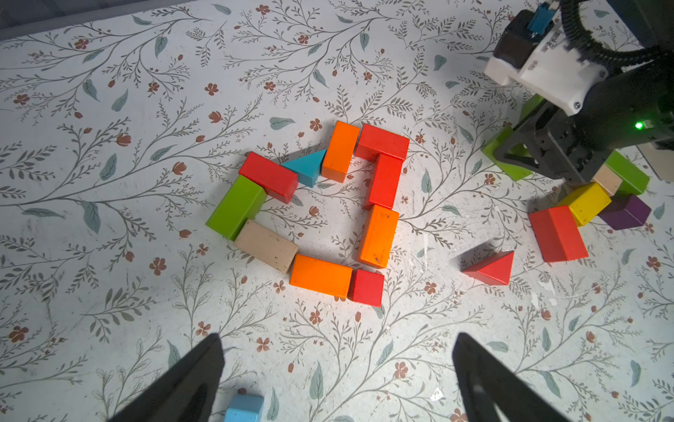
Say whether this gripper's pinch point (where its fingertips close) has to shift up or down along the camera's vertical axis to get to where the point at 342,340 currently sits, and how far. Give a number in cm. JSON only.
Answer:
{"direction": "down", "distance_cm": 7.8}

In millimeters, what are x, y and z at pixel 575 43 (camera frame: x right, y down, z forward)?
(197, -129, 194)

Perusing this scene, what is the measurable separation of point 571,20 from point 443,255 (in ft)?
0.729

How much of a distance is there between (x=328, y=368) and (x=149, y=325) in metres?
0.184

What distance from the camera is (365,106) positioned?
32.6 cm

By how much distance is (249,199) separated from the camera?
247 mm

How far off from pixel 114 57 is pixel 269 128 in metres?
0.218

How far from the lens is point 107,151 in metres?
0.274

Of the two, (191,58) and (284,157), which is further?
(191,58)

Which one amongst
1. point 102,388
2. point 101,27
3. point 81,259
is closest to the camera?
point 102,388

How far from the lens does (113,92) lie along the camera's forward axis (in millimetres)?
292

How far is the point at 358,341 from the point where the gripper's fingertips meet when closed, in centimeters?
17.7

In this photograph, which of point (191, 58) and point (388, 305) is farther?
point (191, 58)

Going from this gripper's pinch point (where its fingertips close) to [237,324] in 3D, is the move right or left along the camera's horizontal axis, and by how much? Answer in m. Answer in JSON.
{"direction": "left", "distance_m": 0.103}

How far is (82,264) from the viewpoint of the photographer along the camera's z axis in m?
0.242

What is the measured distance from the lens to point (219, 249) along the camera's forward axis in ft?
0.854

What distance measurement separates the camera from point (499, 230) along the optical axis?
0.300 metres

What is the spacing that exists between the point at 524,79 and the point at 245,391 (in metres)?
0.388

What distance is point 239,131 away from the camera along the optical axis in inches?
11.70

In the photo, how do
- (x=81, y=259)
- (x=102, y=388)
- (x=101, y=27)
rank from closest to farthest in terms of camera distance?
(x=102, y=388) → (x=81, y=259) → (x=101, y=27)

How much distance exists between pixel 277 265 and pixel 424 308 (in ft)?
0.556

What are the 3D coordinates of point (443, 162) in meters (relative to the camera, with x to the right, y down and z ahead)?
(0.143, -0.060, 0.316)

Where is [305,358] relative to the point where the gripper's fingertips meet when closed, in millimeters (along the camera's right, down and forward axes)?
(-33, 92, 147)

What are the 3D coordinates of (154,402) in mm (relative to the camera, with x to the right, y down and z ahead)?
(-49, 48, 63)

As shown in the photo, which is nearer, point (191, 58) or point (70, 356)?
point (70, 356)

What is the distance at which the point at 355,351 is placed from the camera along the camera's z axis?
0.248 m

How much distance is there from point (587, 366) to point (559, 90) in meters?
0.288
